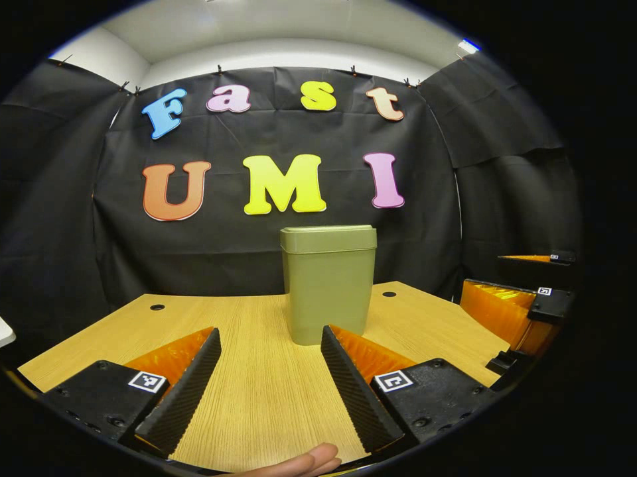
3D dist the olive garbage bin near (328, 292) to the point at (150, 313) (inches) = 21
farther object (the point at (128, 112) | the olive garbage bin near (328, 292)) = point at (128, 112)
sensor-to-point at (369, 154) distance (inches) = 36
